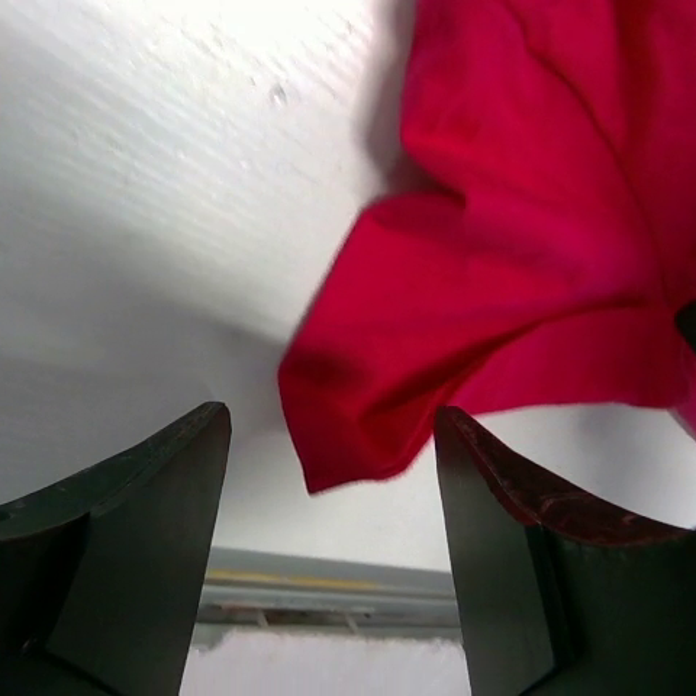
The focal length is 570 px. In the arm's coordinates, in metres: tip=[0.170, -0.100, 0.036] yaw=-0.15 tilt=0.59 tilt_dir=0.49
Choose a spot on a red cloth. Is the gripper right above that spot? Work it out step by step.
Red cloth: pixel (624, 151)
Going straight down, the gripper lands at: (292, 371)
Offset right in the image ~ 0.109 m
Offset up in the image ~ 0.054 m
Image right, in the arm's axes = (cos(yaw), sin(yaw)) = (cos(-0.15), sin(-0.15)) = (0.989, -0.149)
Image up, in the arm's axes = (-sin(yaw), cos(yaw)) = (0.149, 0.989)
Move = offset right * image right + offset up * image up = 0.109 * (0.989, -0.149) + 0.054 * (0.149, 0.989) = (0.116, 0.037) m
Goal = tip + move = (0.170, -0.100) + (0.116, 0.037) = (0.286, -0.063) m
Distance to move = sqrt(0.116**2 + 0.037**2) = 0.122 m
Lined up (within 0.02 m)? 0.122 >= 0.02, so no
